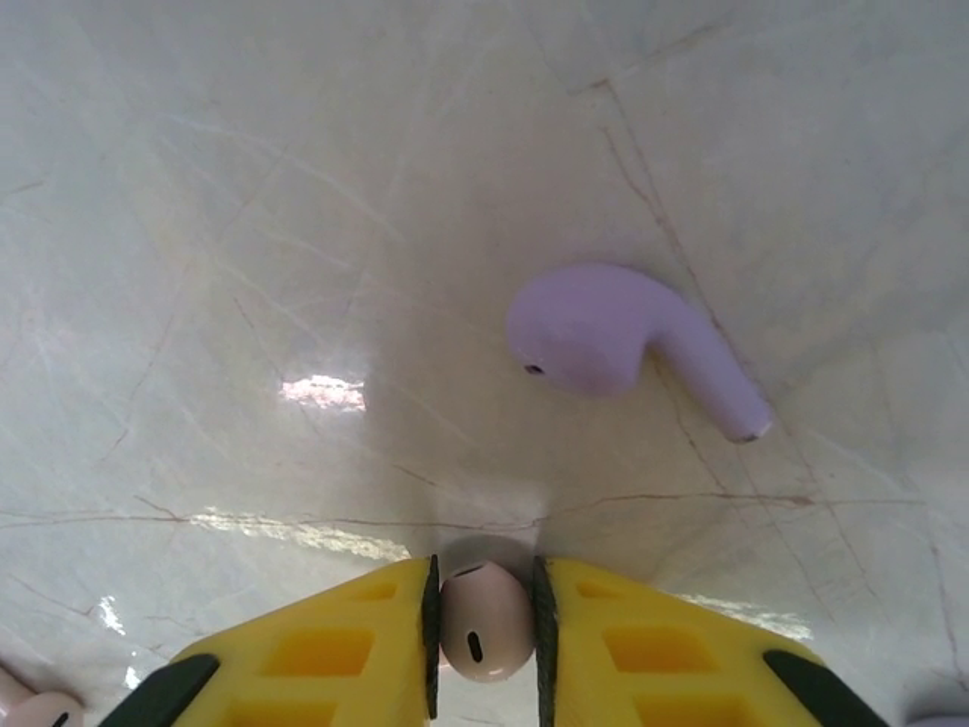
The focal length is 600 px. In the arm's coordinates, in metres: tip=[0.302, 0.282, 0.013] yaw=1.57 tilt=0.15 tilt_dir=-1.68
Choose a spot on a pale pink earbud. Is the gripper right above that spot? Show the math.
Pale pink earbud: at (485, 618)
Where the gripper would land: (486, 590)
Offset right in the image ≈ 0.001 m
Offset up in the image ≈ 0.002 m
Image right, in the arm's axes = (cos(yaw), sin(yaw)) = (cos(1.57), sin(1.57)) = (0.001, 1.000)
Image up, in the arm's axes = (-sin(yaw), cos(yaw)) = (-1.000, 0.001)
Move = offset right * image right + offset up * image up = 0.001 * (0.001, 1.000) + 0.002 * (-1.000, 0.001) = (-0.002, 0.001) m
Target = tip + move = (0.302, 0.282) + (-0.002, 0.001) = (0.300, 0.283) m
Length of the move = sqrt((-0.002)^2 + 0.001^2) = 0.002 m
Lined up (within 0.02 m)? 0.002 < 0.02, so yes
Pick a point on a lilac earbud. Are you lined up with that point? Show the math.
Lilac earbud: at (621, 343)
Where the gripper would land: (486, 590)
Offset right in the image ≈ 0.016 m
Offset up in the image ≈ 0.047 m
Image right, in the arm's axes = (cos(yaw), sin(yaw)) = (cos(1.57), sin(1.57)) = (0.001, 1.000)
Image up, in the arm's axes = (-sin(yaw), cos(yaw)) = (-1.000, 0.001)
Move = offset right * image right + offset up * image up = 0.016 * (0.001, 1.000) + 0.047 * (-1.000, 0.001) = (-0.047, 0.016) m
Target = tip + move = (0.302, 0.282) + (-0.047, 0.016) = (0.255, 0.298) m
Length of the move = sqrt((-0.047)^2 + 0.016^2) = 0.050 m
Lined up (within 0.02 m)? 0.050 >= 0.02, so no
